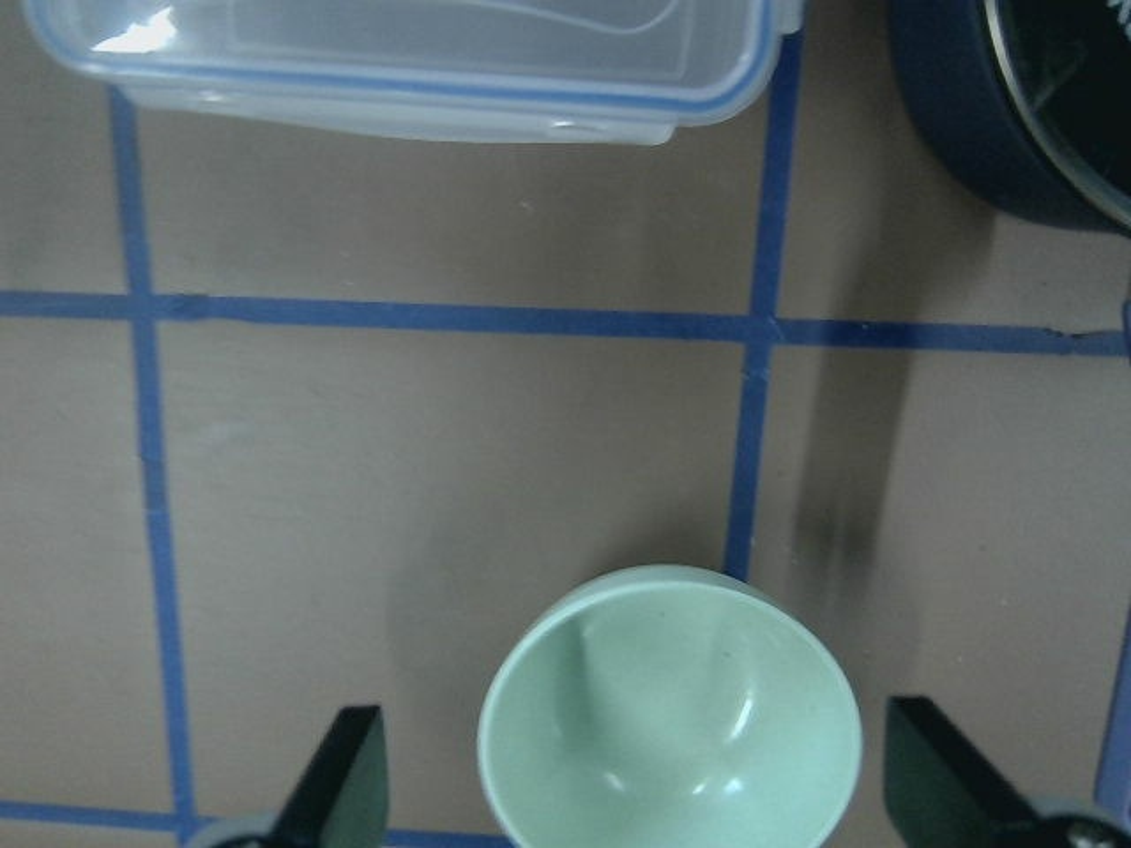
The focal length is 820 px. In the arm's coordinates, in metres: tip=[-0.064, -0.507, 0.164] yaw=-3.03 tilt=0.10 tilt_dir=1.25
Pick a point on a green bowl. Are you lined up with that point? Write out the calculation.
Green bowl: at (665, 711)
Going straight down, the gripper lands at: (620, 490)
Offset right in the image ≈ 0.018 m
Offset up in the image ≈ -0.096 m
Image right, in the arm's axes = (cos(yaw), sin(yaw)) = (cos(-3.03), sin(-3.03)) = (-0.994, -0.111)
Image up, in the arm's axes = (-sin(yaw), cos(yaw)) = (0.111, -0.994)
Move = offset right × image right + offset up × image up = 0.018 × (-0.994, -0.111) + (-0.096) × (0.111, -0.994) = (-0.029, 0.093) m
Goal = tip + move = (-0.064, -0.507) + (-0.029, 0.093) = (-0.093, -0.414) m
Distance to move = √((-0.029)² + 0.093²) = 0.097 m
Lined up (within 0.02 m)? 0.097 ≥ 0.02, so no
